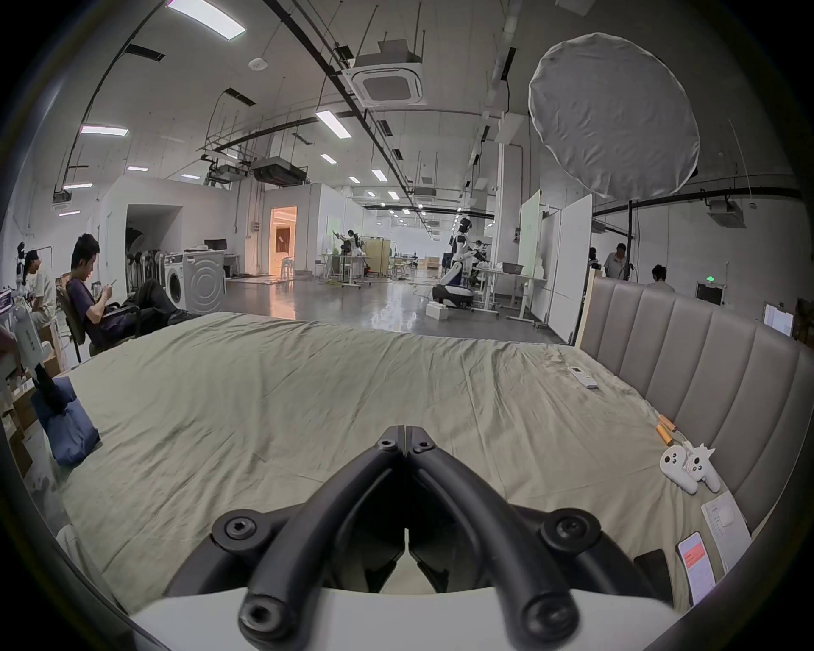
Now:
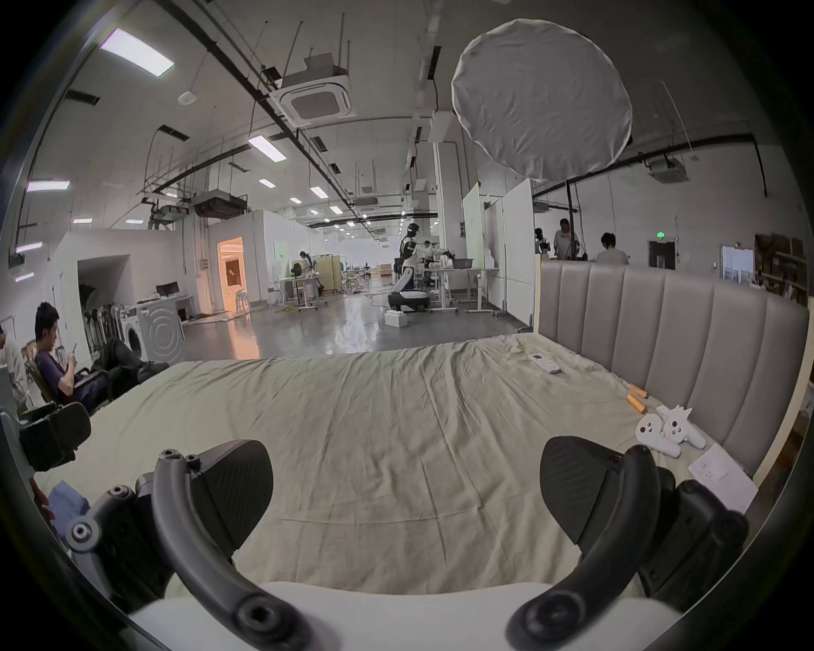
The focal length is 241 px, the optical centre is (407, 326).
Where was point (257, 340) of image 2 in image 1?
[296, 307]
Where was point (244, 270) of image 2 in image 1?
[294, 239]
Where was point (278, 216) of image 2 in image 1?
[335, 192]
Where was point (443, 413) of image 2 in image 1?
[479, 403]
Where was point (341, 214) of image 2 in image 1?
[398, 200]
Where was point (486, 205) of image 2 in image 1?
[544, 214]
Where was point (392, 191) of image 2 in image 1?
[451, 185]
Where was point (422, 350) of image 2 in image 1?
[464, 341]
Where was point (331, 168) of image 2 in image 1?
[394, 154]
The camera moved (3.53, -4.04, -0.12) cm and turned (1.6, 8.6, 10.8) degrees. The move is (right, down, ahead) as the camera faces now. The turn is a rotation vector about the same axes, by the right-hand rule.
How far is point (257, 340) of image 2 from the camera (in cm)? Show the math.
In image 1: (296, 307)
Lens distortion: too large to triangulate
Depth ≈ 329.9 cm
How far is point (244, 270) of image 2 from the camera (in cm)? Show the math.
In image 1: (294, 239)
Lens distortion: too large to triangulate
Depth ≈ 611.9 cm
